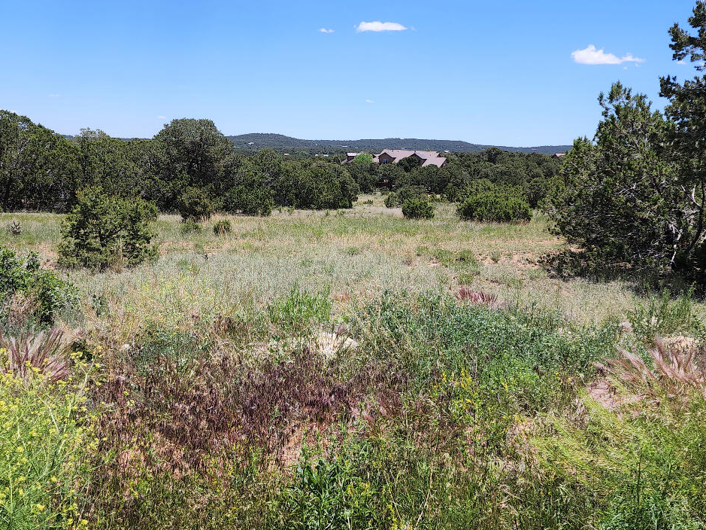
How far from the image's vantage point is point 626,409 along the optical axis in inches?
116

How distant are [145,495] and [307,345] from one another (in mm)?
2164

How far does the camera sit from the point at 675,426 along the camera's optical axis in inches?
105

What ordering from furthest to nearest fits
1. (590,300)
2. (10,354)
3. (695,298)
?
1. (695,298)
2. (590,300)
3. (10,354)

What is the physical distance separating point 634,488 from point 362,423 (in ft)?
5.00

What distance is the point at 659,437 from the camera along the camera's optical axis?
97.2 inches

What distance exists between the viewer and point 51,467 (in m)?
2.41

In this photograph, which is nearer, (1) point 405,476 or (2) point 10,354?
(1) point 405,476

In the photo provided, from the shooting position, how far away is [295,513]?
240 cm

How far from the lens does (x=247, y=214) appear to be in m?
28.3

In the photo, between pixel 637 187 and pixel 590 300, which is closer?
pixel 590 300

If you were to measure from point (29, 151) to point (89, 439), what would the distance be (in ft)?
114

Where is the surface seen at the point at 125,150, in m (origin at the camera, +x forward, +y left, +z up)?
(33.40, 16.64, 8.32)

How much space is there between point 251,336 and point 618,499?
11.3 feet

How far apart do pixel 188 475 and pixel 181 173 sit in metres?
30.1

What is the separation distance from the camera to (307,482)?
2.46 meters

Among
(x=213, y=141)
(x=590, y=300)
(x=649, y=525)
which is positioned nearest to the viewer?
(x=649, y=525)

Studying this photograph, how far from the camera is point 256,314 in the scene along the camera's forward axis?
5486 mm

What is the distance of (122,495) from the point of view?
2.57 metres

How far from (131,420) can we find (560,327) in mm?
4479

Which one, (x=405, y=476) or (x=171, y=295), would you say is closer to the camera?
(x=405, y=476)

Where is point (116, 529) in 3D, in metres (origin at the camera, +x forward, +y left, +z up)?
(2.33, 1.21, -1.35)

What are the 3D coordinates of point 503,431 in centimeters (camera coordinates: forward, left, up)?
(291, -93, -103)
